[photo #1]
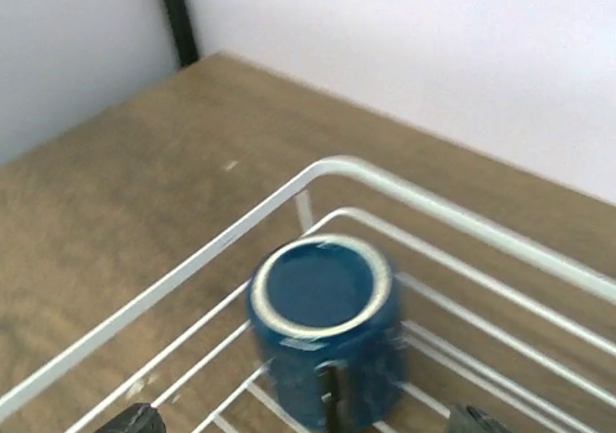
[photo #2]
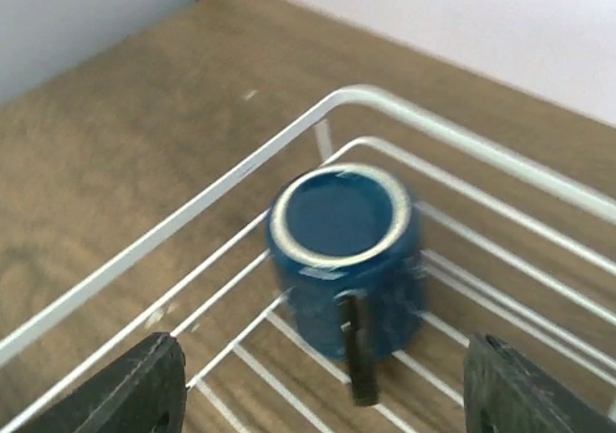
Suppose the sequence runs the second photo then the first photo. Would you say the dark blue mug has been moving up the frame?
no

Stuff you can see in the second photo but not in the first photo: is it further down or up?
down

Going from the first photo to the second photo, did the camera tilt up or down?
down

